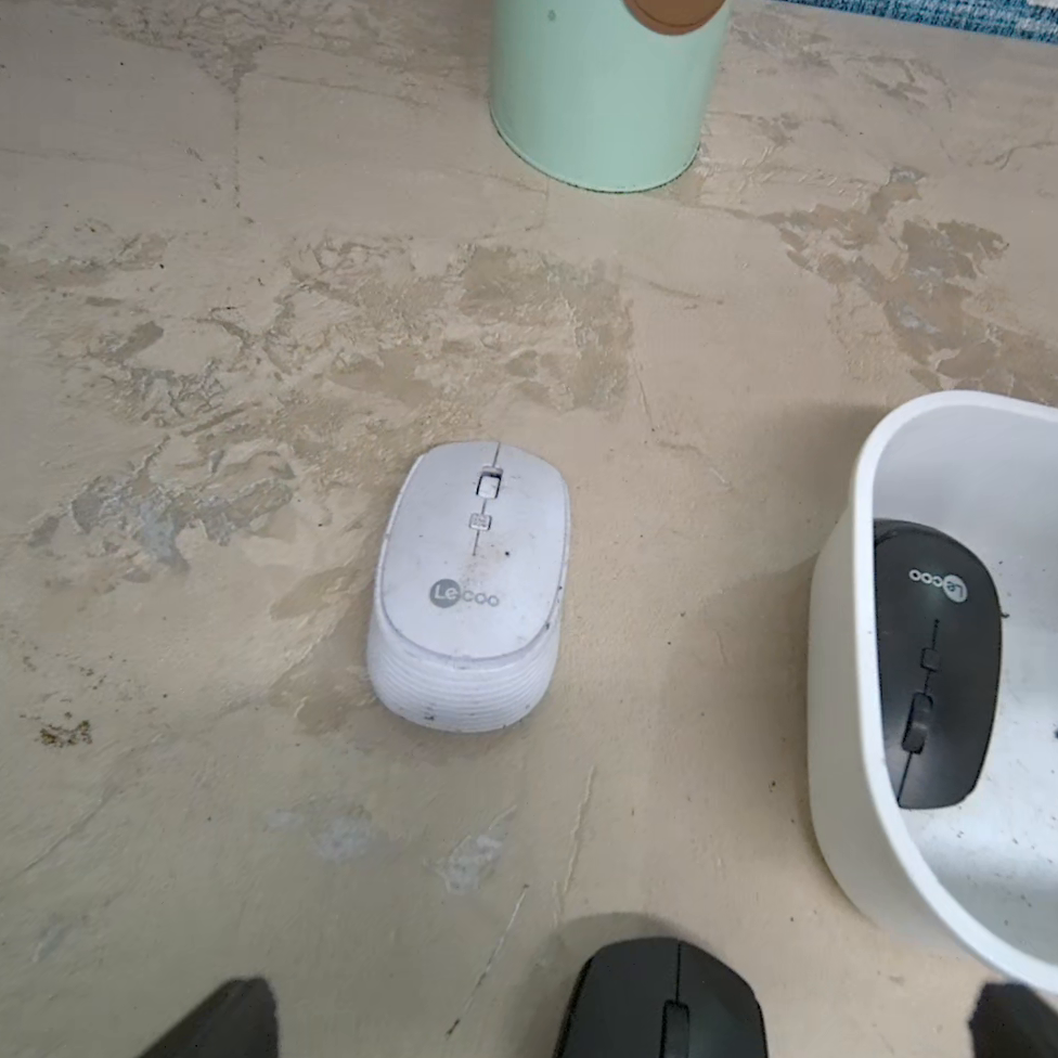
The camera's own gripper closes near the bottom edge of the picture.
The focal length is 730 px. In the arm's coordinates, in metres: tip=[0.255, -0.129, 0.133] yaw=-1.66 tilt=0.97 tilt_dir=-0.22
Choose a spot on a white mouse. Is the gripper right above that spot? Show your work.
White mouse: pixel (469, 583)
Spot straight below the gripper: (557, 1017)
Gap right in the image ≈ -0.032 m
Gap up in the image ≈ 0.106 m
Image right, in the arm's axes = (cos(yaw), sin(yaw)) = (cos(-1.66), sin(-1.66)) = (-0.089, -0.996)
Image up, in the arm's axes = (-sin(yaw), cos(yaw)) = (0.996, -0.089)
Move = gap right × image right + gap up × image up = -0.032 × (-0.089, -0.996) + 0.106 × (0.996, -0.089) = (0.108, 0.022) m
Goal = tip + move = (0.255, -0.129) + (0.108, 0.022) = (0.363, -0.107) m
Distance to move = √(0.108² + 0.022²) = 0.110 m
Lined up (within 0.02 m)? 0.110 ≥ 0.02, so no
